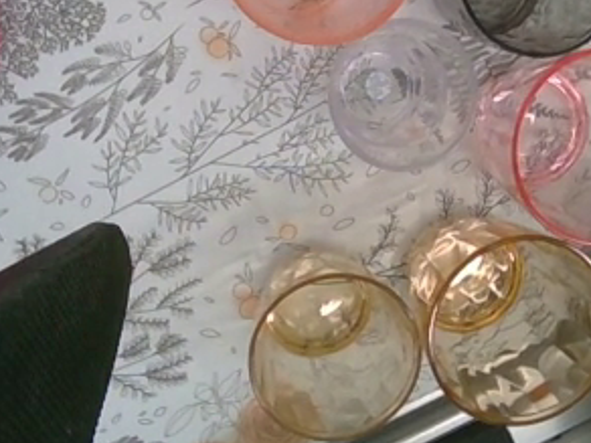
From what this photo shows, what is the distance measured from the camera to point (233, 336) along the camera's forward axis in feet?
1.361

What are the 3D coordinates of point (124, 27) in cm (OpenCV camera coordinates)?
(-8.1, -9.2, 37.6)

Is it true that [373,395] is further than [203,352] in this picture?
No

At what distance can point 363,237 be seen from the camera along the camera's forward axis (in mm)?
410

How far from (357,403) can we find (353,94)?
14.5cm

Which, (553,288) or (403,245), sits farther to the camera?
(403,245)

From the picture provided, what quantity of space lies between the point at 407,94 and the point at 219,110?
0.092 meters

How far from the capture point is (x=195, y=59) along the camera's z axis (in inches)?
15.04

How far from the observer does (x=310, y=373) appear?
1.322 feet

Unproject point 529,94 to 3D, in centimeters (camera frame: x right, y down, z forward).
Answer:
(9.4, -5.1, 30.9)

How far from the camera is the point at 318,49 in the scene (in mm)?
383

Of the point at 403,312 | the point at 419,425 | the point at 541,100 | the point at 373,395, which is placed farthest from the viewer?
the point at 419,425

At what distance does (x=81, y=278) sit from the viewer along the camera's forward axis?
0.431 ft

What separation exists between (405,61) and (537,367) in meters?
0.157

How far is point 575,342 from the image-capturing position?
1.163 ft

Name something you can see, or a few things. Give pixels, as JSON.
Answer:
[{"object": "amber glasses", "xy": [519, 324]}]

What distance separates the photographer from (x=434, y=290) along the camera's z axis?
1.067 feet

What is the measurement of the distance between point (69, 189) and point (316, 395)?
153mm
